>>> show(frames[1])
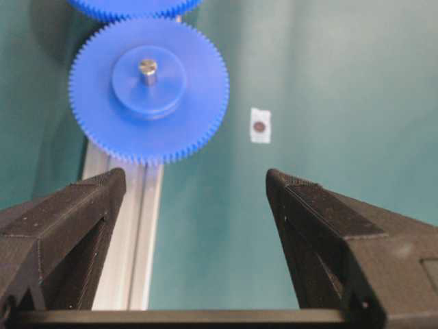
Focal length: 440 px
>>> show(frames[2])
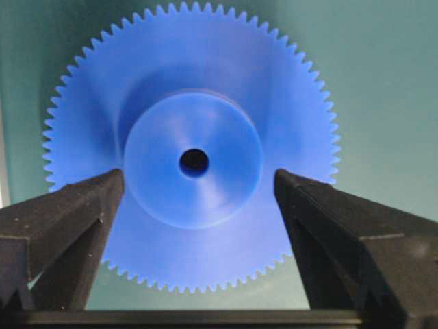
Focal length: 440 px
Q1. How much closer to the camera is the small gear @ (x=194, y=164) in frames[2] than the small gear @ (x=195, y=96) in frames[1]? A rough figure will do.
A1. 16 centimetres.

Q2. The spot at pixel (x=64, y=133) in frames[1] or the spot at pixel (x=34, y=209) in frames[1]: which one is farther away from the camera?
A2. The spot at pixel (x=64, y=133) in frames[1].

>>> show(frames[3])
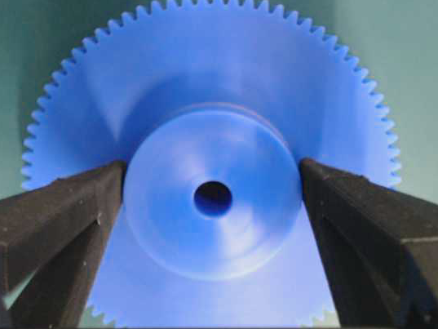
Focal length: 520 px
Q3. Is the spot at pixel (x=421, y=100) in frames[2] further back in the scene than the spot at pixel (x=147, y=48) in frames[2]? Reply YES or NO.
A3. YES.

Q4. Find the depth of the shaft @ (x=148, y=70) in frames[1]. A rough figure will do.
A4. 31 centimetres.

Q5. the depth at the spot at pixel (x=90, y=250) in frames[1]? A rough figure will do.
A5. 13 centimetres.

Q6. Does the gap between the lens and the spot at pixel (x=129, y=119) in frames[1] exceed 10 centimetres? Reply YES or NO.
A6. YES.

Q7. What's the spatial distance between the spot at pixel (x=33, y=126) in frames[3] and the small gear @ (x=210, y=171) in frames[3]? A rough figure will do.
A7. 6 centimetres.

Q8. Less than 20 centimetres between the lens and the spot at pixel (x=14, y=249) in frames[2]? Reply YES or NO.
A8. YES.

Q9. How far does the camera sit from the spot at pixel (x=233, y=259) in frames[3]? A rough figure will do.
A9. 16 centimetres.

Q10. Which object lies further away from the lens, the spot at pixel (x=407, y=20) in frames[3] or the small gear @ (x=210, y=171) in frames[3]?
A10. The spot at pixel (x=407, y=20) in frames[3].

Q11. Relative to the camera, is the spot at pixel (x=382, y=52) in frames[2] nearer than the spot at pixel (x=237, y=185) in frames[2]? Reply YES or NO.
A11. NO.

